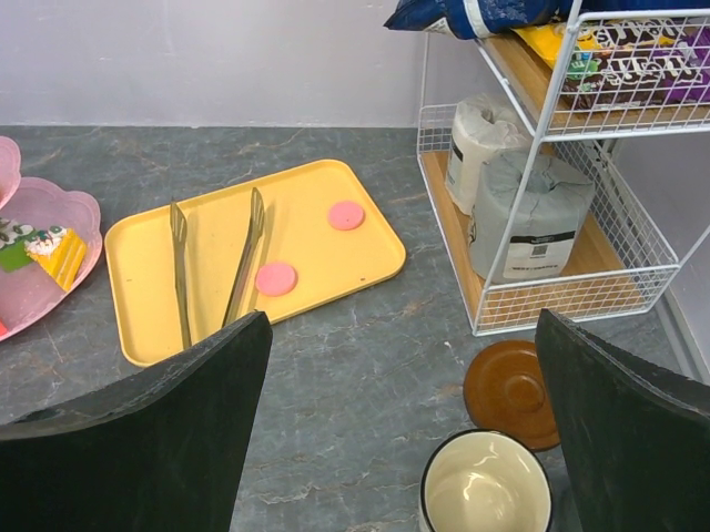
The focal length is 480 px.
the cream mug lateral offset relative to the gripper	0.064 m right
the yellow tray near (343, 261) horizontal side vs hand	left
